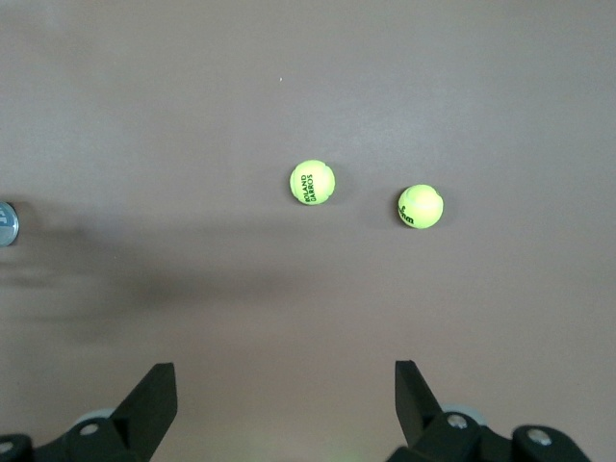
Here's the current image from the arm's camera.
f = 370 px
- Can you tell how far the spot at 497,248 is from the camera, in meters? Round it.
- 0.62 m
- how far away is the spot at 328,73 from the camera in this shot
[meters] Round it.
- 0.58 m
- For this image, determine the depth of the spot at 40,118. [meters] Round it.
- 0.60 m
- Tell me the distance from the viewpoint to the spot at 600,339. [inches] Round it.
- 25 in
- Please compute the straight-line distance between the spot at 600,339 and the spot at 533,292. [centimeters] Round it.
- 15 cm
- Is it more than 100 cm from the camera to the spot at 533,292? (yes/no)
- no
